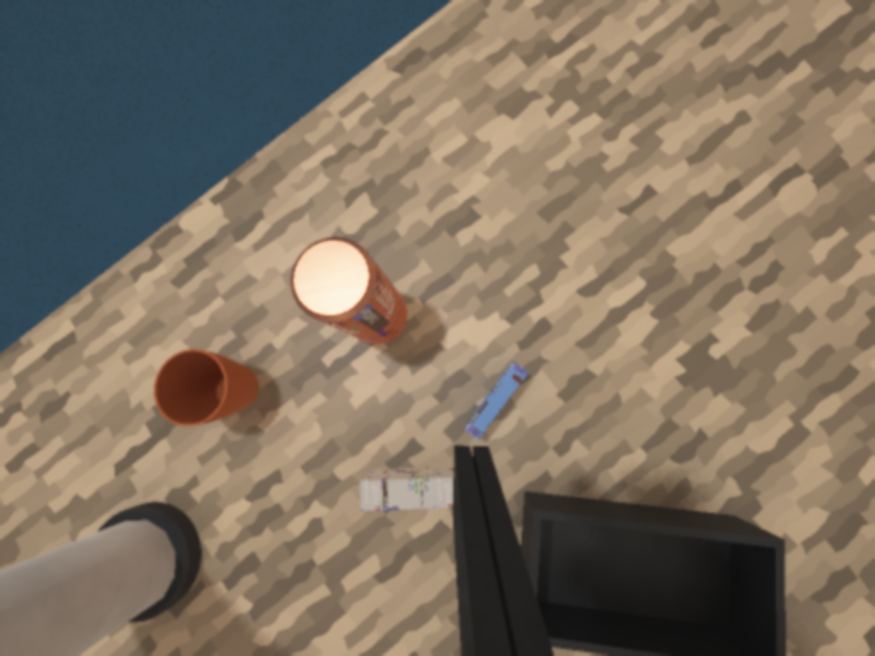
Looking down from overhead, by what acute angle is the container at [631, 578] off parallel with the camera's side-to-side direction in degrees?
5
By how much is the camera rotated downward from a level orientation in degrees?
81
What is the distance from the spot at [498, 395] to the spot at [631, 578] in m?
0.174
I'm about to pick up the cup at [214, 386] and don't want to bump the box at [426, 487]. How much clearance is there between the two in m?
0.115
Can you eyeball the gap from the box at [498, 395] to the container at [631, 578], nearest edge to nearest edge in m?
0.057
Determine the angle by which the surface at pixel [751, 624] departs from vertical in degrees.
0
